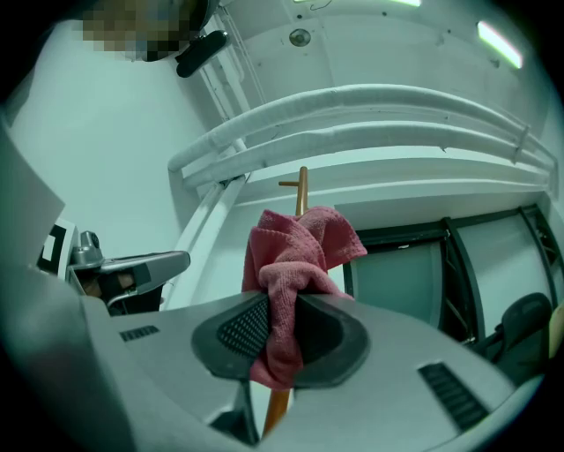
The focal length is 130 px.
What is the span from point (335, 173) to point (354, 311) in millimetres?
835

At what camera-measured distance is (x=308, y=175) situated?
800 mm

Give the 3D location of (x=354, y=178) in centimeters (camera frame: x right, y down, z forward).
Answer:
(44.8, -29.5, 75.6)

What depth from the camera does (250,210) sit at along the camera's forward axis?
0.914m

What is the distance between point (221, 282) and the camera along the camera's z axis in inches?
25.47

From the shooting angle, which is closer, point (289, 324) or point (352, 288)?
point (289, 324)

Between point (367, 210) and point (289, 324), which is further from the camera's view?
point (367, 210)

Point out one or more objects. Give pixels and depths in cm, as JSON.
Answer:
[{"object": "pink cloth", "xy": [294, 265], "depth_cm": 9.6}, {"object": "pole", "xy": [302, 190], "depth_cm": 39.4}]

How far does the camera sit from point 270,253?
0.358ft

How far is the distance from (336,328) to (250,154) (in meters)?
0.807

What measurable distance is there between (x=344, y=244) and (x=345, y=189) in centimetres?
76.7

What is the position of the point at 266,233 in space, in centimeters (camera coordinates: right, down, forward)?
(-1.4, 0.7, 11.0)

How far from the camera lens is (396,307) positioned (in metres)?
0.583

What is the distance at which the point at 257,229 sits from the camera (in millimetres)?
112

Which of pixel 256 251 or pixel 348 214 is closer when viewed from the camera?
pixel 256 251

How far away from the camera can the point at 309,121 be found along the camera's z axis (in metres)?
1.244

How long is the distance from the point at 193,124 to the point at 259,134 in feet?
2.336

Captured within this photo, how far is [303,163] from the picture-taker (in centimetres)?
81.3
